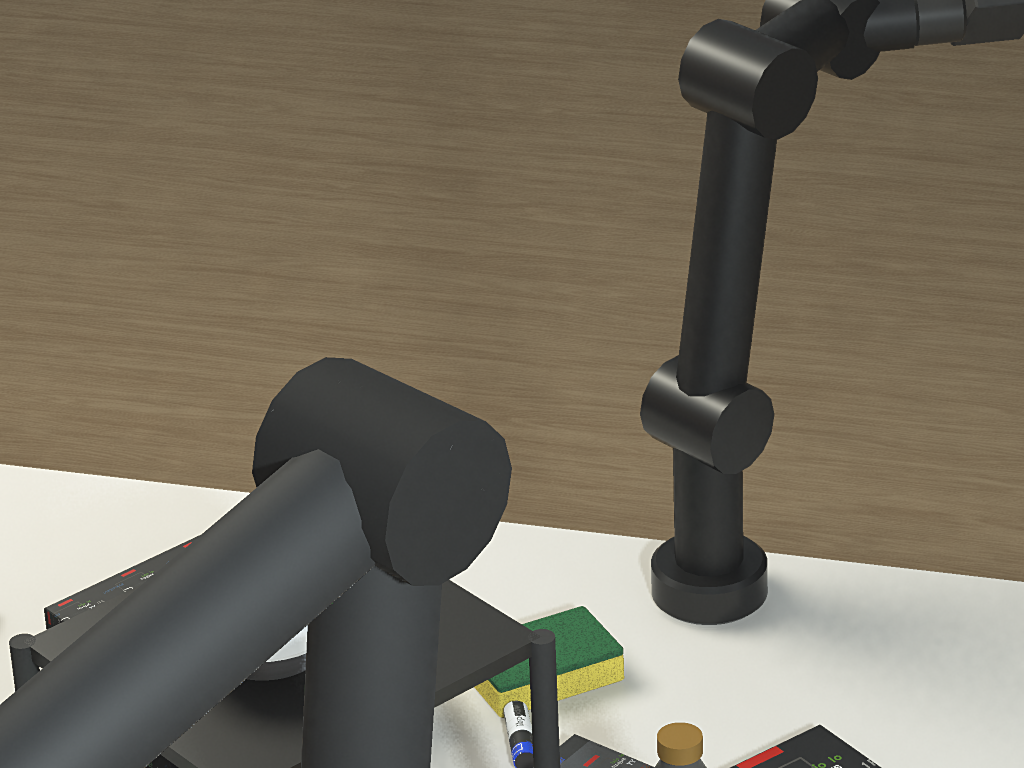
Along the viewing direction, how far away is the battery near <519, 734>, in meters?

~2.74 metres.

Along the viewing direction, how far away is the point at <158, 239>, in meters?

~5.24 metres.

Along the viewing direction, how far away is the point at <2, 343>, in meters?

~5.00 metres.

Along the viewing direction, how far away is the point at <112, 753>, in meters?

~1.93 metres.

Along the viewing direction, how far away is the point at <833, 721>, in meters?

~2.77 metres.

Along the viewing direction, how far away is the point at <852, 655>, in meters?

~2.84 metres.

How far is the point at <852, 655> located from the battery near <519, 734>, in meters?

~0.28 metres.

